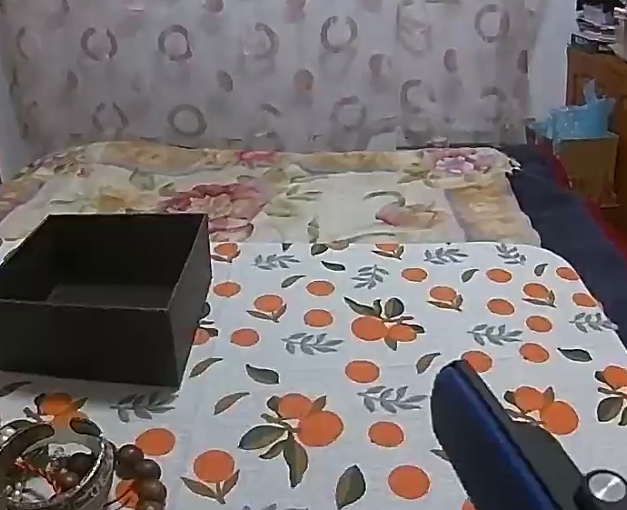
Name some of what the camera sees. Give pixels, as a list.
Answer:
- metal bangle (54, 477)

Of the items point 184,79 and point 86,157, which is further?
point 184,79

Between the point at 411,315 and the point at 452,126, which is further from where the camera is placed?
the point at 452,126

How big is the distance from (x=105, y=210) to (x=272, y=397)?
103.2 centimetres

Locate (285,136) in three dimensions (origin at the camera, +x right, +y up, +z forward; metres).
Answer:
(-0.107, 0.479, 2.247)

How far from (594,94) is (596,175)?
35.7 centimetres

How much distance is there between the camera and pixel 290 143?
7.417 ft

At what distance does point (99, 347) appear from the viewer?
30.5 centimetres

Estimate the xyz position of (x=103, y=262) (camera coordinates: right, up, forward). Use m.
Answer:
(-0.161, -0.007, 0.409)

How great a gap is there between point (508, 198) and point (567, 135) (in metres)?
0.731

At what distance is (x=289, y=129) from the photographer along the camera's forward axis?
2.233m

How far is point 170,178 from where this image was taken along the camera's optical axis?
1.419 metres

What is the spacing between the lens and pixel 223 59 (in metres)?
2.090

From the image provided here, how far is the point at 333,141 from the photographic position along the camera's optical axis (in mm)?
2261

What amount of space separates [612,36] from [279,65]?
1.331m

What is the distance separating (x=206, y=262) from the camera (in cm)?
39.9

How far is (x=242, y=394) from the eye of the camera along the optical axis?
1.040 feet

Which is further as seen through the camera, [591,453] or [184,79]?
[184,79]
